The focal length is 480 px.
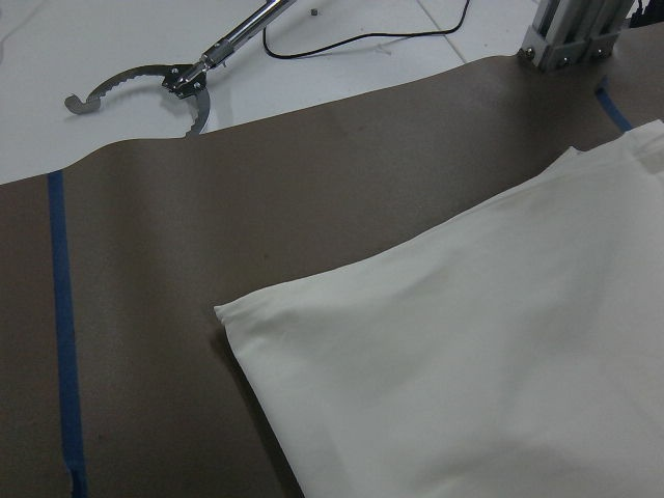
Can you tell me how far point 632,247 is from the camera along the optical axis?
0.977ft

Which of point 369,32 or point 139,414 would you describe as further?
point 369,32

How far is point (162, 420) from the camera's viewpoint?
0.815ft

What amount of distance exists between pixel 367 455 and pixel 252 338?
0.278ft

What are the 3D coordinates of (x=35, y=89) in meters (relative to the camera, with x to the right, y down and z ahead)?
(-0.332, -0.181, 0.538)

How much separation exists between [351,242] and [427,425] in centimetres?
11.8

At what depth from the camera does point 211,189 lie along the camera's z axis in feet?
1.07

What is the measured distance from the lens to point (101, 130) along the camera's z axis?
50.4 centimetres

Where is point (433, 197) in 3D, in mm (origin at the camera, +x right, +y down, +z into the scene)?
(67, -36, 322)

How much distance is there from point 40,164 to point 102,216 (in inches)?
8.88

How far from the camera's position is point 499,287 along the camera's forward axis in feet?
0.93

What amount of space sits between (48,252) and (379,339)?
0.698 feet

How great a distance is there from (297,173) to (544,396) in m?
0.20

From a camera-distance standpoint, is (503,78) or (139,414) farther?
(503,78)

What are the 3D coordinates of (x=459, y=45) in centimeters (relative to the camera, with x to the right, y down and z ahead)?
(15.0, -24.5, 57.2)

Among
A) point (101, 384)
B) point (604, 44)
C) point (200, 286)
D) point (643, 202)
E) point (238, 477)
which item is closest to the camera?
point (238, 477)

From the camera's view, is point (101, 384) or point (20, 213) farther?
point (20, 213)

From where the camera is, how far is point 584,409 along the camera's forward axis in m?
0.25

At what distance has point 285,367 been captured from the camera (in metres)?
0.26

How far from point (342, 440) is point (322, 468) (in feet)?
0.05

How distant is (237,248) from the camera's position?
11.92 inches

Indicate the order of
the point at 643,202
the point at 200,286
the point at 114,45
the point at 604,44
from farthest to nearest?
the point at 114,45 → the point at 604,44 → the point at 643,202 → the point at 200,286

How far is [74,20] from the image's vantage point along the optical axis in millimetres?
605
